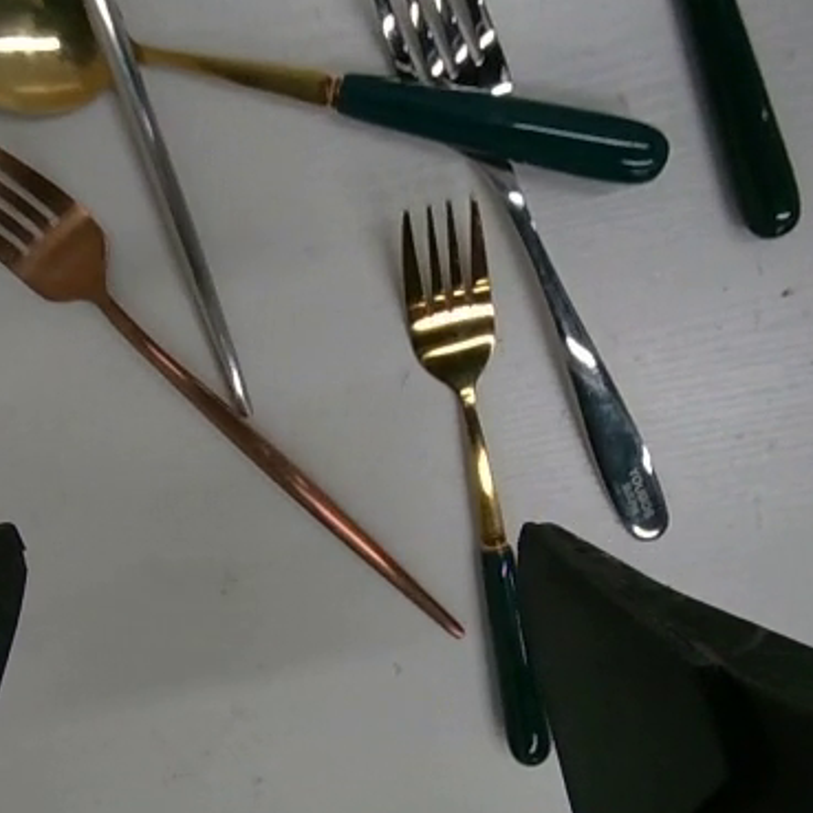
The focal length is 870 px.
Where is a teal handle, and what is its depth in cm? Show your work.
Position in the image: (551, 137)
Endpoints: (338, 95), (667, 159)
Apparent size = √((667 − 338)² + (159 − 95)²) = 335 px
Physical size ≈ 8.3 cm
Depth = focal length × physical size / apparent size = 870 × 8.3 / 335 = 21.6 cm
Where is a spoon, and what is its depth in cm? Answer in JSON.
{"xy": [9, 34], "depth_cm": 20.3}
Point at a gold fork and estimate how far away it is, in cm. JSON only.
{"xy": [450, 316], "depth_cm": 24.0}
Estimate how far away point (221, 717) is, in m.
0.290
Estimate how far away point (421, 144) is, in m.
0.226
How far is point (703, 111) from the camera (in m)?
0.223
